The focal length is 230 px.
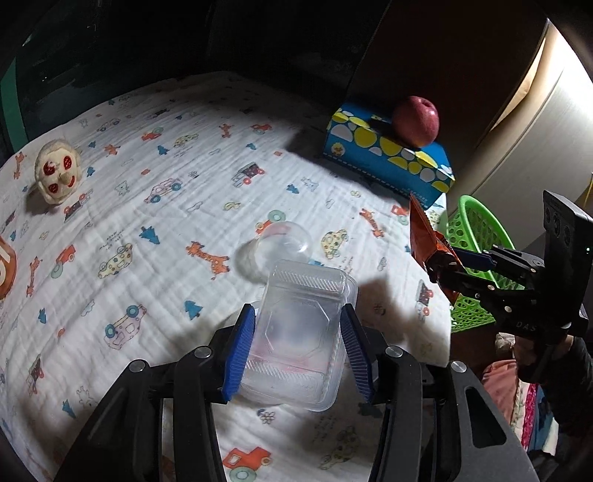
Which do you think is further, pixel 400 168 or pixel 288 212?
pixel 400 168

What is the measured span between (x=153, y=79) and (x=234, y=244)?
1.818ft

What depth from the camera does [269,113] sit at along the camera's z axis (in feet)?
1.371

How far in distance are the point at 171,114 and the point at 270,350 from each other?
46.3 cm

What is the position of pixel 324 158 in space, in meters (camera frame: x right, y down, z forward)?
(0.049, -0.159, 0.364)

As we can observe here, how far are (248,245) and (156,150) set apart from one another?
0.227 metres

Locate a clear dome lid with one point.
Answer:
[274,248]

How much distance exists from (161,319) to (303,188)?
24.0cm

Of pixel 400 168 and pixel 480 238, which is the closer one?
pixel 400 168

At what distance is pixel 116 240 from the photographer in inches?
7.60

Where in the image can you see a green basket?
[471, 230]

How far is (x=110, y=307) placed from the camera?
15.8 centimetres

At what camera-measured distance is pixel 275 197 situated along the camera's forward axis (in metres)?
0.285

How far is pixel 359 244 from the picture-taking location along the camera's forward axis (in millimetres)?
279

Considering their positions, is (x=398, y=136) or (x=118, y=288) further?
(x=398, y=136)

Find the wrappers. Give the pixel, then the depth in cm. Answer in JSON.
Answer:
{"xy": [423, 234], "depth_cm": 17.0}

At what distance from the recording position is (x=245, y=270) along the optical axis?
22.2cm

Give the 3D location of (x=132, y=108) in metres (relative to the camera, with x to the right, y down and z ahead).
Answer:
(-0.359, -0.315, 0.330)

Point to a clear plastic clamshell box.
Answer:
(300, 334)

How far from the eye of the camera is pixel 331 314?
132 mm

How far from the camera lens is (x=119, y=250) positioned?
18.9 cm
